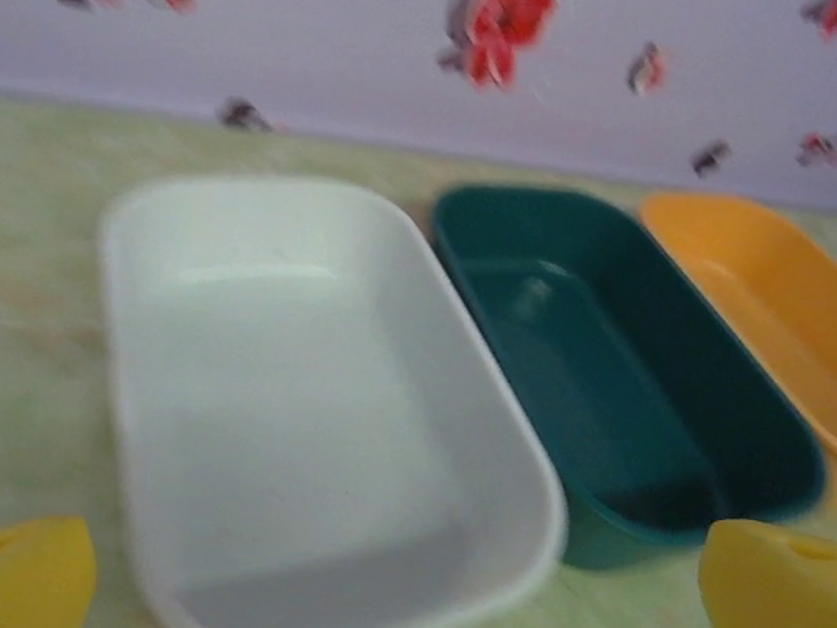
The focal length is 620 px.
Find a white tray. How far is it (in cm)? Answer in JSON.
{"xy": [311, 430], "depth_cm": 31.2}
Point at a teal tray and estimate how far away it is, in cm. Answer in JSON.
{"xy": [623, 399], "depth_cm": 38.6}
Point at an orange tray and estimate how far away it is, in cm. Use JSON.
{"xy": [780, 305], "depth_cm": 48.9}
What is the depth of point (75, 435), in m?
0.280
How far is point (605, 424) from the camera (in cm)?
36.8
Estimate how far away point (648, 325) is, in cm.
40.6
